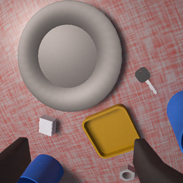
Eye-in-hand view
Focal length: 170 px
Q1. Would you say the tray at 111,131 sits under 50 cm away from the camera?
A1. Yes

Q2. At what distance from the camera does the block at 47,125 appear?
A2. Roughly 33.6 cm.

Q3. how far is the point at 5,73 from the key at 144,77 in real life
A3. 30.0 cm or so.

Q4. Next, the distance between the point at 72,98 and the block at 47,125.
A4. About 7.8 cm, straight-line.

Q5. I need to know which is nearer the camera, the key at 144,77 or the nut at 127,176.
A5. The key sits closer.

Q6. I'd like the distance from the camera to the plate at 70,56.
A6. 30.7 cm.

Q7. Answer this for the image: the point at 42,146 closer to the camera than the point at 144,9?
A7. No

